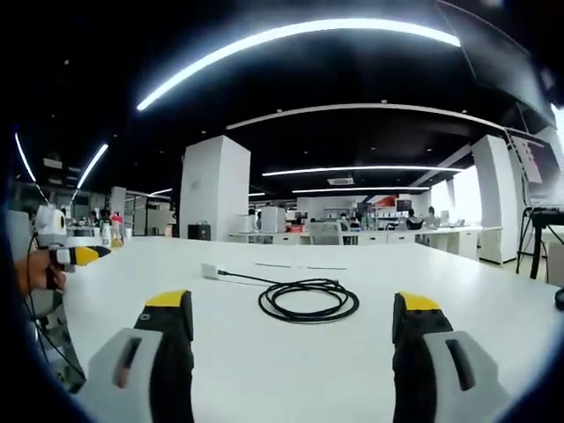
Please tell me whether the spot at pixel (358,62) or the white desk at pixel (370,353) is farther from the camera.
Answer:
spot at pixel (358,62)
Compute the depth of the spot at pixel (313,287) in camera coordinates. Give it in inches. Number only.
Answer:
14.1
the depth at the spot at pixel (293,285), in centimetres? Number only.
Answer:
36.5
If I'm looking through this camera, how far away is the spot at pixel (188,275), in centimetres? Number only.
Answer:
42.5
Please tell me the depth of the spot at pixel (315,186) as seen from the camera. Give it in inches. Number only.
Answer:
226.0
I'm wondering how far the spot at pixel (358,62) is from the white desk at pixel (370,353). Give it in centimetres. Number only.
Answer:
269.6
